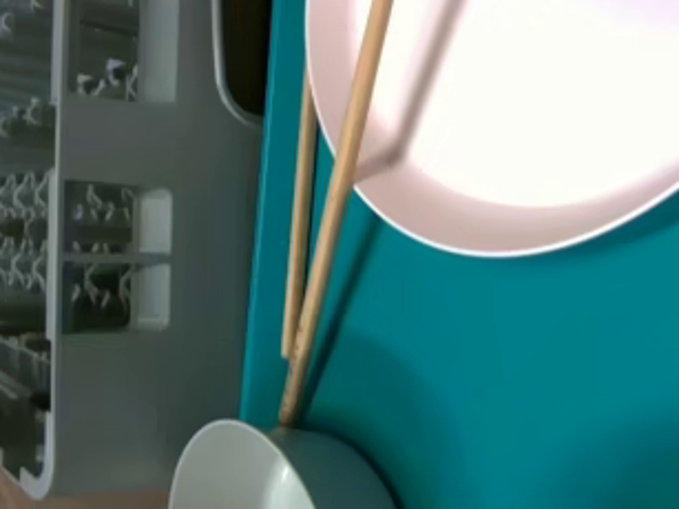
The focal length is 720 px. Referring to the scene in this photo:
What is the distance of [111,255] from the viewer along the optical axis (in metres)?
0.305

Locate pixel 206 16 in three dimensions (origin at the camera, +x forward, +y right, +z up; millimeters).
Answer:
(312, -58, 103)

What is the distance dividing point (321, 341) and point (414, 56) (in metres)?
0.121

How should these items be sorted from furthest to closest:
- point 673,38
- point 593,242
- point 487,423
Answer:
point 487,423
point 593,242
point 673,38

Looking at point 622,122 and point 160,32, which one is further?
point 160,32

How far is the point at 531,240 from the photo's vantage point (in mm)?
207

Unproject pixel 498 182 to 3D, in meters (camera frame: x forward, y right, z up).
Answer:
(0.231, 0.050, 0.023)

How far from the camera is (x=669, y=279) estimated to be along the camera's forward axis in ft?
0.632

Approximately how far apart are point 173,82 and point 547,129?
166 millimetres

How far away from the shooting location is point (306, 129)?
309 millimetres

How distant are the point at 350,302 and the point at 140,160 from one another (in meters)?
0.109

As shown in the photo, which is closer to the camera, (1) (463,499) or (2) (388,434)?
(1) (463,499)

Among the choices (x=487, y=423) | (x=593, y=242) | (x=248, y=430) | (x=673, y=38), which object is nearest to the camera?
(x=673, y=38)

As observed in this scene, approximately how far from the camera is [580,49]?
211 millimetres

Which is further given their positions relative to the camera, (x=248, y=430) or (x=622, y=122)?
(x=248, y=430)

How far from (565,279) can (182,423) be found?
199 millimetres

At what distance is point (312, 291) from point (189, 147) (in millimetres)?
92

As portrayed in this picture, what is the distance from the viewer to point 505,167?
230 millimetres

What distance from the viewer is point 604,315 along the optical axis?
0.678ft

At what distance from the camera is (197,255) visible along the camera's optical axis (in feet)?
1.073

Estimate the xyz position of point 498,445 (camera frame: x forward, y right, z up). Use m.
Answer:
(0.232, 0.052, -0.062)

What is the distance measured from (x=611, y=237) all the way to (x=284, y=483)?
18.3cm

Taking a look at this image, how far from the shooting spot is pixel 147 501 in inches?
17.01
